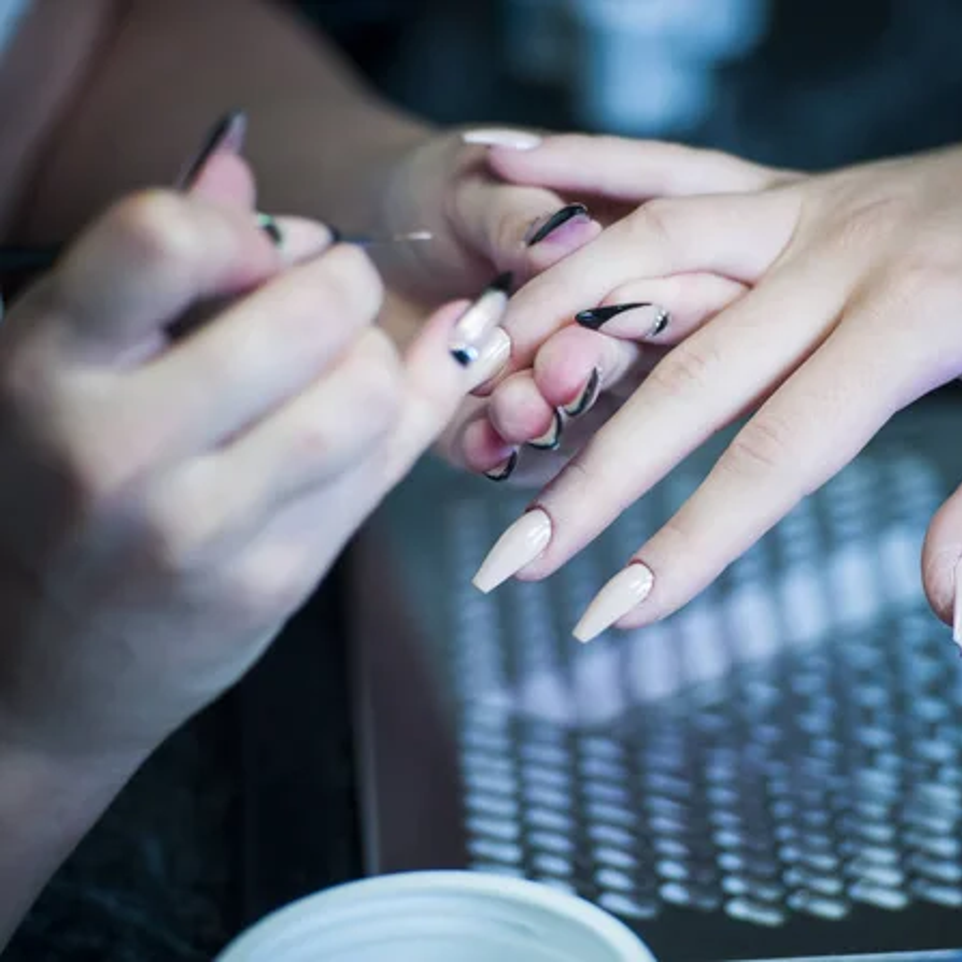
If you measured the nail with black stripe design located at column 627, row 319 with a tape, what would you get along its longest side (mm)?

20 mm

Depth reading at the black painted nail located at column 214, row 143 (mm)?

406 mm

